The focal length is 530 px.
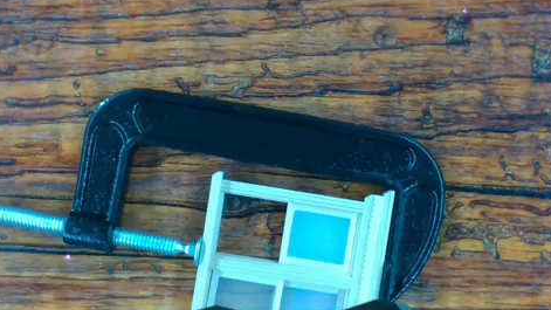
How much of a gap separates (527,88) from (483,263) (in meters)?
0.15

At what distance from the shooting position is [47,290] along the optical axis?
1.459 ft

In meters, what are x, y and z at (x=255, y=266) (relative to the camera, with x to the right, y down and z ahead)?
(-0.016, 0.090, 0.425)

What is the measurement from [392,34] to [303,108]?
9.5cm

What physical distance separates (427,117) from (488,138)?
0.175 feet

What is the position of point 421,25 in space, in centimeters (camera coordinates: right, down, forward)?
(12.0, -10.7, 43.5)

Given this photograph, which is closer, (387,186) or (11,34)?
(387,186)

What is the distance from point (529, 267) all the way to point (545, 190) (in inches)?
2.59

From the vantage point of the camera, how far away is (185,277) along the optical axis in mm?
440

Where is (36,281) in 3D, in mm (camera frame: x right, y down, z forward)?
(-197, 105, 445)

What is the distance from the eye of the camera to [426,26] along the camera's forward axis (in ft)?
1.43

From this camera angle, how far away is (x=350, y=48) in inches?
17.19

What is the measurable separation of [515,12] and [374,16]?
0.12 metres

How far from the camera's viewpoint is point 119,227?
428 millimetres

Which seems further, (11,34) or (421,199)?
(11,34)

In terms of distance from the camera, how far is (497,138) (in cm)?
43.2

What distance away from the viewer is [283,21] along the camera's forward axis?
43.9cm

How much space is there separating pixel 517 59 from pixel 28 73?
1.317 ft

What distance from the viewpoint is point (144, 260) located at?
1.449 ft

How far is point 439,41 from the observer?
0.43 m
